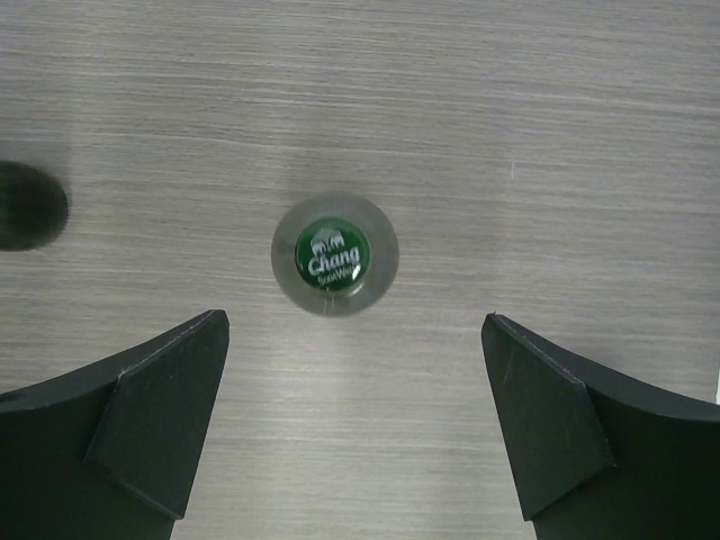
In the left-right direction, the green bottle at pixel 335,252 is displaced from the claw by 6 millimetres left.
Measured along the approach axis, the fingertips are short of the green bottle at pixel 335,252 by 22 millimetres.
